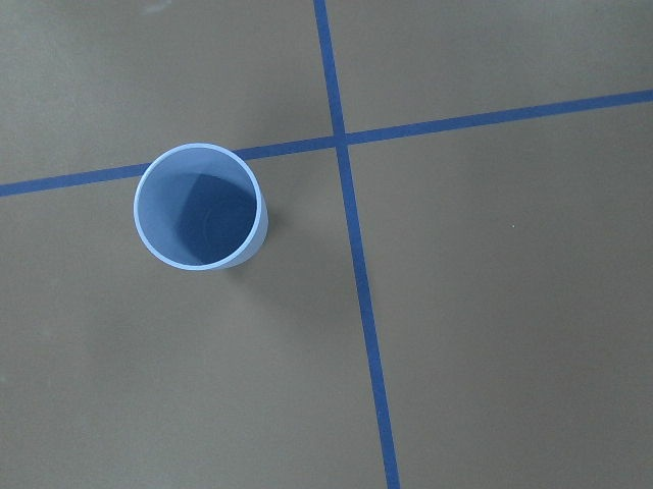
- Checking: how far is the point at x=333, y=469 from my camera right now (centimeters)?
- I'd estimate 38.6 centimeters.
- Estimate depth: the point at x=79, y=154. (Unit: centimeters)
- Close to 40.7 centimeters.
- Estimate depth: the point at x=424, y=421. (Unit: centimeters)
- Its depth is about 38.8 centimeters.
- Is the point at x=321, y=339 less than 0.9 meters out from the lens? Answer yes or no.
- yes
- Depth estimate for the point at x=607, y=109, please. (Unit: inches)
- Estimated at 15.9 inches.
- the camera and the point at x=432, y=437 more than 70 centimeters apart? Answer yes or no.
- no
